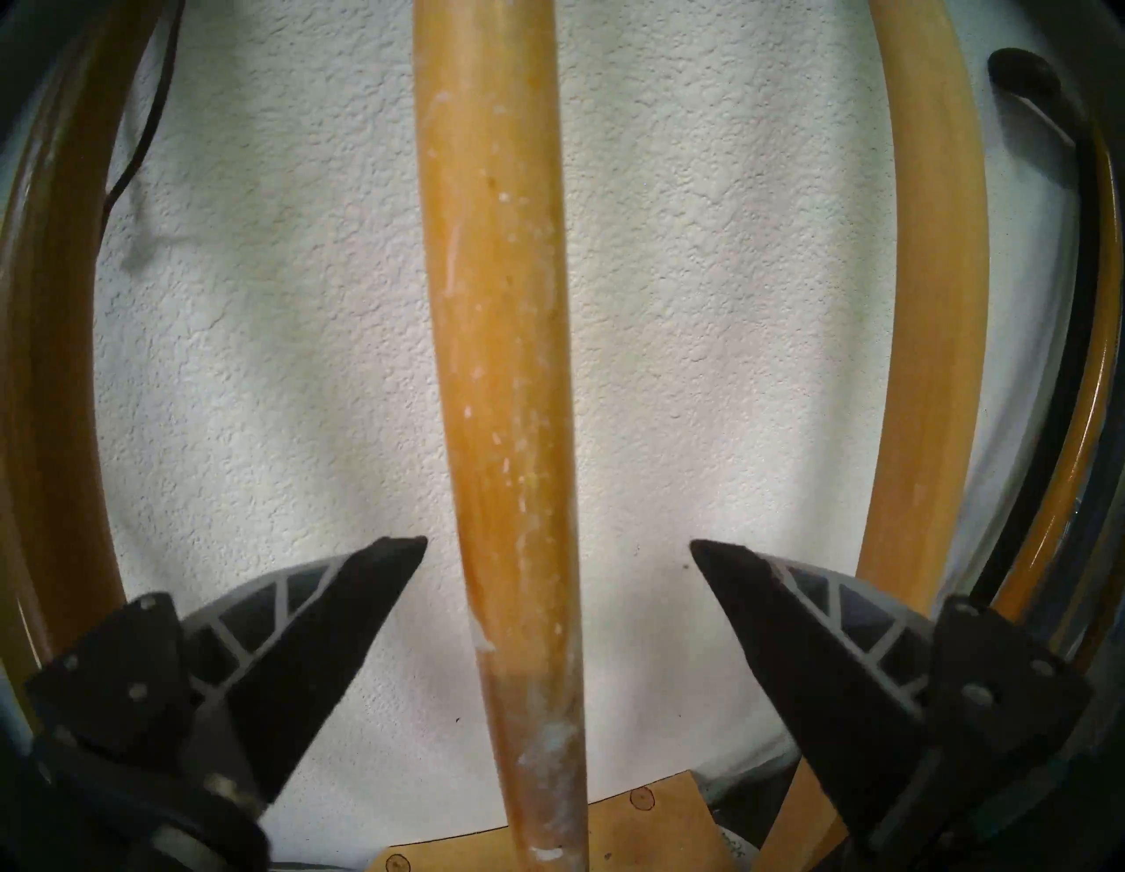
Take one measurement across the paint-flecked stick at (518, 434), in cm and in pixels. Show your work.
True span: about 2.0 cm
Edge pixels: (445, 438), (573, 432)
Span in pixels = sqrt((573 - 445)^2 + (438 - 432)^2) = 128 px
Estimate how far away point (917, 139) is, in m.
0.101
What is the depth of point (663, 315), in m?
0.181
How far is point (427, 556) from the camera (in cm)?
20.2
